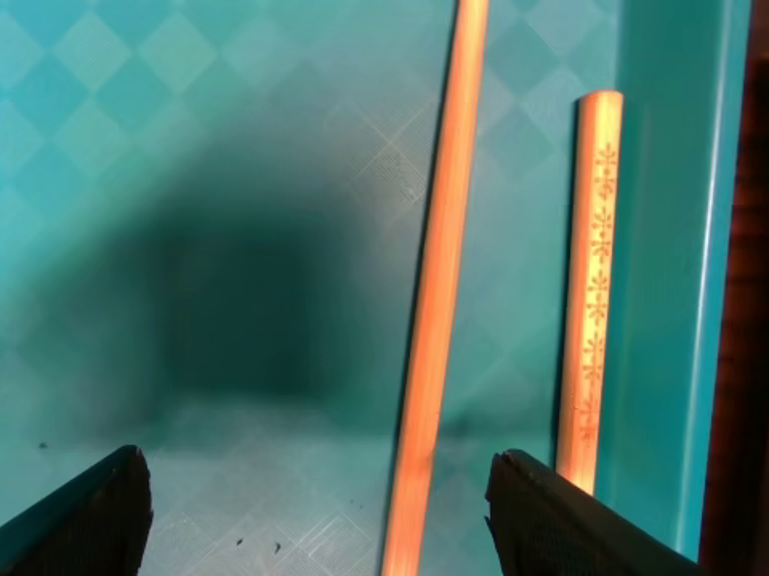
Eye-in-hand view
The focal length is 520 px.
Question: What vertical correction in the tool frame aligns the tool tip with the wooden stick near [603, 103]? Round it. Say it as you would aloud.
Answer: Up by six centimetres.

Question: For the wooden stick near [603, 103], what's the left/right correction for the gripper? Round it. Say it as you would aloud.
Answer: Right by six centimetres.

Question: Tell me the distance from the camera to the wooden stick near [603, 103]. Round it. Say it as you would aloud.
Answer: Ten centimetres.

